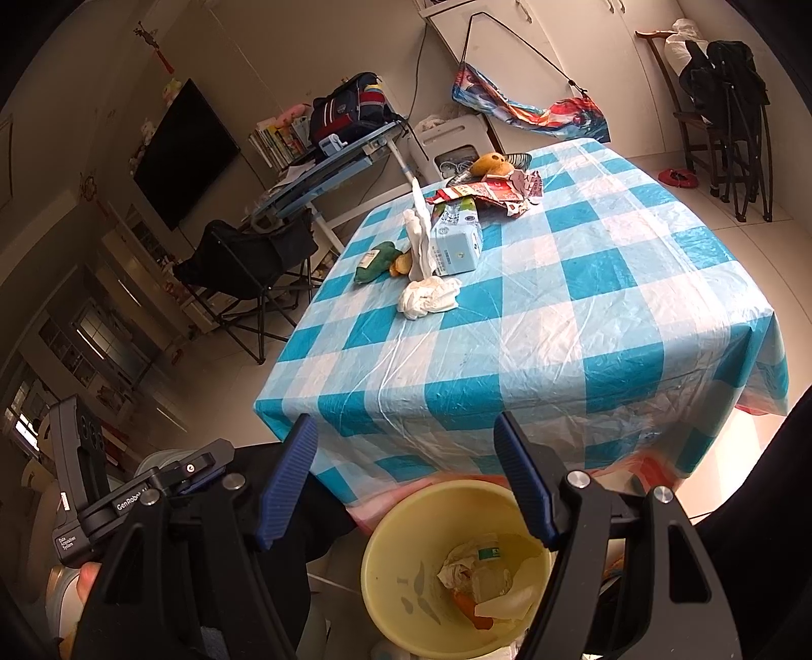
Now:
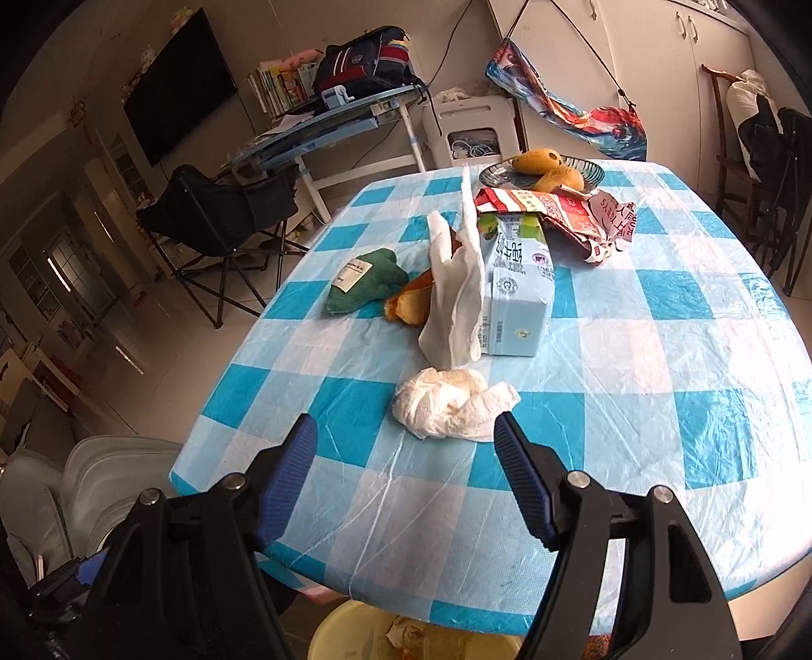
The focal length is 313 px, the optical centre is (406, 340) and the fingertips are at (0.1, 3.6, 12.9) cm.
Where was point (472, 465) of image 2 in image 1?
[441, 322]
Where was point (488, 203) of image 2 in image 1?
[439, 198]
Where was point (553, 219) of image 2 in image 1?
[481, 196]
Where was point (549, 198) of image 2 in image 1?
[480, 185]
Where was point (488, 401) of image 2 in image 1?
[444, 287]
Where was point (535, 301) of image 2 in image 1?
[459, 233]
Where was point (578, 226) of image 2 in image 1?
[501, 197]
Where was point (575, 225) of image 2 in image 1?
[499, 196]
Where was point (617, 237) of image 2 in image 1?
[530, 196]
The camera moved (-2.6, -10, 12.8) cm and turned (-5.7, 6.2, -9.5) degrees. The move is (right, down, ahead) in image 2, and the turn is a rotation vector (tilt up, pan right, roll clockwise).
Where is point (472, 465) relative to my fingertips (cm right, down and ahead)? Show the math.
Match in image 1: (441, 322)
Lens distortion: small
Without the rotation = (441, 322) rotated by (5.7, -6.2, 9.5) degrees = (412, 294)
Shift in y = 294 - 465 = -171 px
Pixels from centre = 294 - 340 = -46 px
Depth = (focal length · move down - pixels from centre · move ahead) / shift = (313 · (-10) - (-46) · 12.8) / (-171) = (-3130 - (-588.8)) / (-171) = -2541.2 / (-171) = 14.9 cm
Right of the camera ≈ 3.4 cm
Down from the camera ≈ 6.4 cm
Offset = (right, down, depth) - fingertips = (3.4, 6.4, 14.9) - (0.1, 3.6, 12.9) = (3.3, 2.8, 2.0) cm
Would the fingertips close on that exact spot? no
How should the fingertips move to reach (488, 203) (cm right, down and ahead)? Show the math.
Match in image 1: (439, 198)
Lens distortion: small
Without the rotation = (439, 198) rotated by (5.7, -6.2, 9.5) degrees = (432, 165)
Shift in x = 432 - 488 = -56 px
Pixels from centre = 432 - 406 = 26 px
Depth = (focal length · move right - pixels from centre · move ahead) / shift = (313 · (-2.6) - 26 · 12.8) / (-56) = (-813.8 - 332.8) / (-56) = -1146.6 / (-56) = 20.5 cm
Right of the camera ≈ 5.9 cm
Down from the camera ≈ -9.9 cm
Offset = (right, down, depth) - fingertips = (5.9, -9.9, 20.5) - (0.1, 3.6, 12.9) = (5.8, -13.5, 7.6) cm
Would the fingertips close on that exact spot? no
